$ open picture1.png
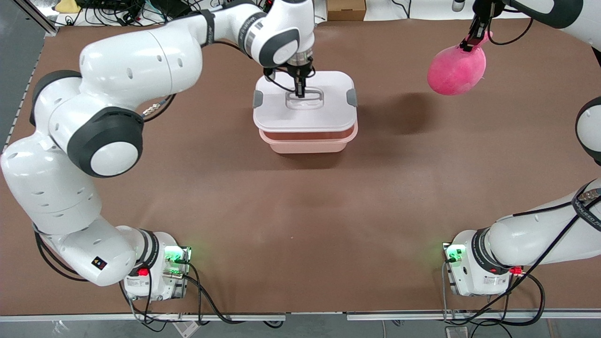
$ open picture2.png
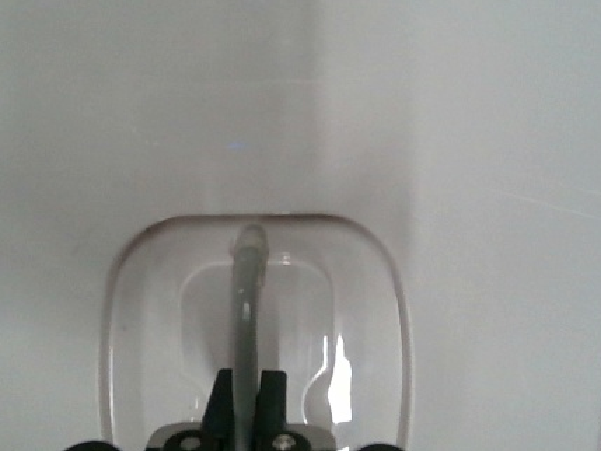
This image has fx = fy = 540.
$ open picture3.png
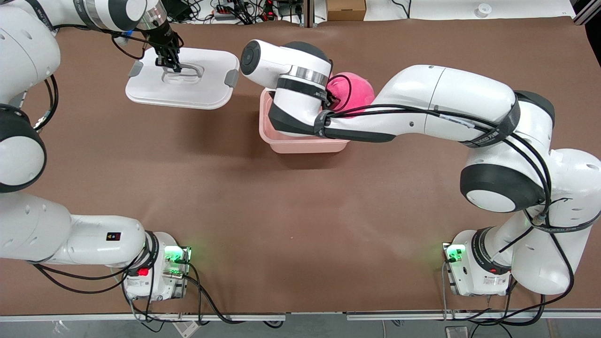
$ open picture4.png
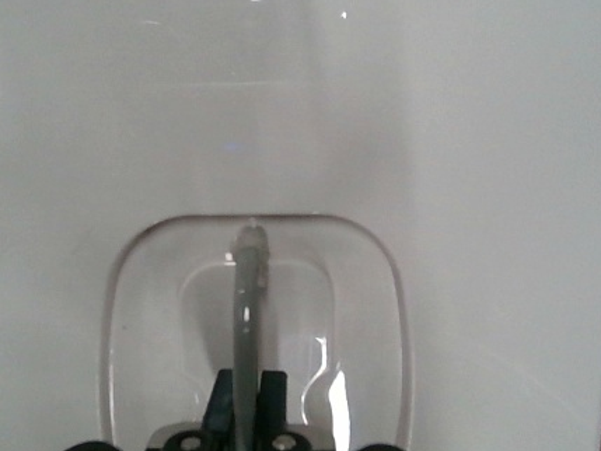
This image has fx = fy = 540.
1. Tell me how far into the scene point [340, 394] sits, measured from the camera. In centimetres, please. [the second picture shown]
18
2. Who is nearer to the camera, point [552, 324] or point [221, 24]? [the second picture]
point [221, 24]
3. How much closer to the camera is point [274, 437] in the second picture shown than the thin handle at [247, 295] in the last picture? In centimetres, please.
3
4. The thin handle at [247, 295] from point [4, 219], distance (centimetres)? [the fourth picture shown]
8
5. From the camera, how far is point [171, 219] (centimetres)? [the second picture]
17
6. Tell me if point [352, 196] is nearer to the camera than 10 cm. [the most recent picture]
No
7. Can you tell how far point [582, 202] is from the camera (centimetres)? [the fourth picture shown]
16
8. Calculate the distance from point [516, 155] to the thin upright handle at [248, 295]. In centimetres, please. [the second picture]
10
